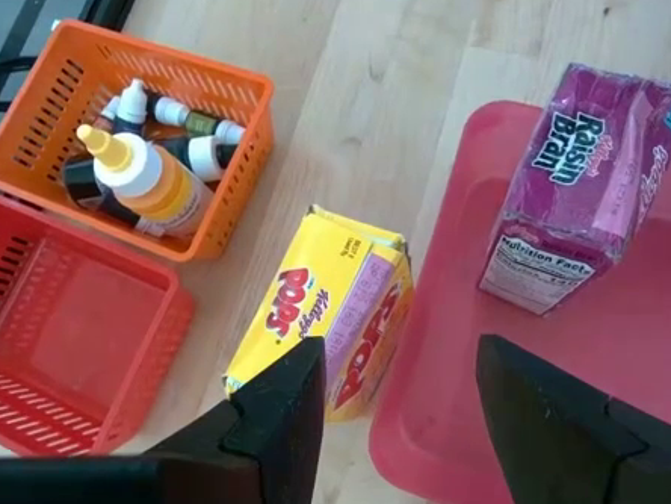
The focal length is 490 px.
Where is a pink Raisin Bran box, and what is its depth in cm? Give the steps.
Pixel: (593, 165)
Endpoints: (521, 162), (643, 216)
Size in pixels = √((643 − 521)² + (216 − 162)²) = 133 px
Physical size ≈ 4.5 cm
Depth = focal length × physical size / size in pixels = 490 × 4.5 / 133 = 16.6 cm
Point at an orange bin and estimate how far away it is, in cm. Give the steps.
Pixel: (92, 59)
Endpoints: (23, 87), (254, 183)
Size in pixels = √((254 − 23)² + (183 − 87)²) = 250 px
Physical size ≈ 15.0 cm
Depth = focal length × physical size / size in pixels = 490 × 15.0 / 250 = 29.4 cm
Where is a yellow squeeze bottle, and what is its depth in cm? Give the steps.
Pixel: (153, 183)
Endpoints: (119, 201), (162, 150)
Size in pixels = √((162 − 119)² + (201 − 150)²) = 67 px
Physical size ≈ 3.2 cm
Depth = focal length × physical size / size in pixels = 490 × 3.2 / 67 = 23.4 cm
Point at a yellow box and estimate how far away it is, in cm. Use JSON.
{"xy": [340, 291], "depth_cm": 16.4}
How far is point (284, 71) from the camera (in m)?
0.334
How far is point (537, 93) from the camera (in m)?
0.305
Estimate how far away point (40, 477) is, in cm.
3.5
